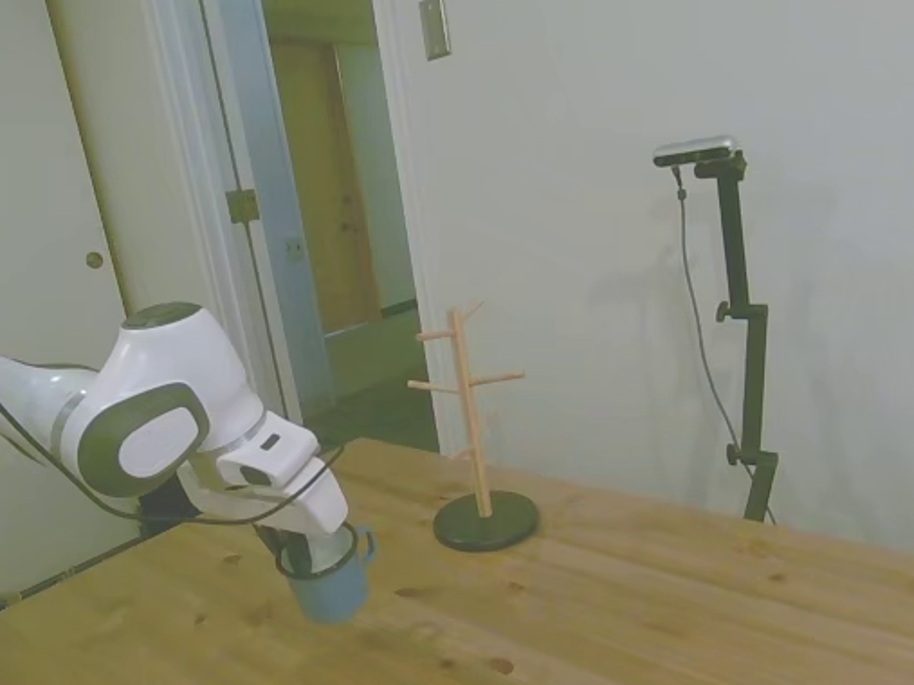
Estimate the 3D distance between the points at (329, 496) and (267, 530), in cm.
11.6
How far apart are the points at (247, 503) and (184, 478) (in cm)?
8.4
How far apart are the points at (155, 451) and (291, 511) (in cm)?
16.4
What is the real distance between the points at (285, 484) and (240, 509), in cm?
11.0
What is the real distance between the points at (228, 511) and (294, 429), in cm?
14.5
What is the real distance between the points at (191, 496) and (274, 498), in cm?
13.1
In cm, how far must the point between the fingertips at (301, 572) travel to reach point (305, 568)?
1.1
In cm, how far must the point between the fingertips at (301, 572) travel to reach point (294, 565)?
3.2
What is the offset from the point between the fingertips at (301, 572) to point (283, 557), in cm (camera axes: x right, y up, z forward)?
-1.4, 2.3, -2.5
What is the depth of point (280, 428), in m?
0.693
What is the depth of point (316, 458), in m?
0.694
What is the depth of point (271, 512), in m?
0.720
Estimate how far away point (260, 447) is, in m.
0.671
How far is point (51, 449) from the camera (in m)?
0.585
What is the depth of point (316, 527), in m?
0.696
